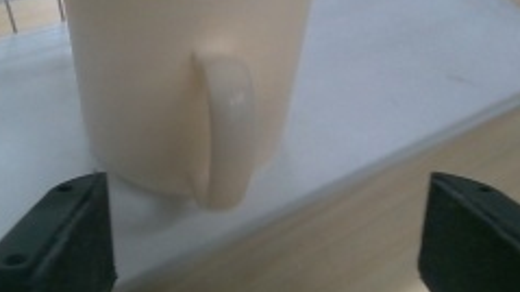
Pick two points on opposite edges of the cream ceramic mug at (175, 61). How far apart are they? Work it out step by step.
Real size: about 7.6 cm
Opposite edges: (75, 61), (296, 61)
Size in the image = 296 - 75 = 221 px
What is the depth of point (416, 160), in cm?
23.4
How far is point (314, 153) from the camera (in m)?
0.21
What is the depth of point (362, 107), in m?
0.23
